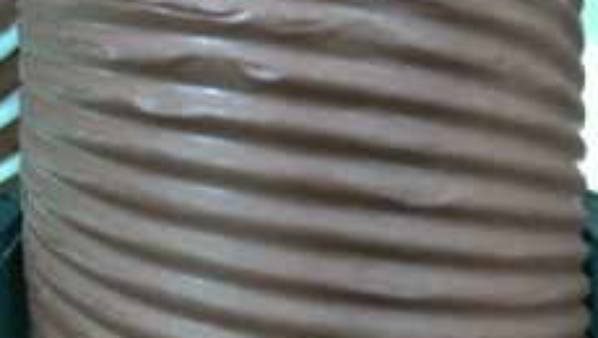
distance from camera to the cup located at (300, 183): 5 cm.
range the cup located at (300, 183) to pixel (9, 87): 9 cm.
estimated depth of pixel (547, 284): 7 cm.
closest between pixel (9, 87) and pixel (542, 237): Pixel (542, 237).
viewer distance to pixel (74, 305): 6 cm.
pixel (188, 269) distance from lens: 6 cm.
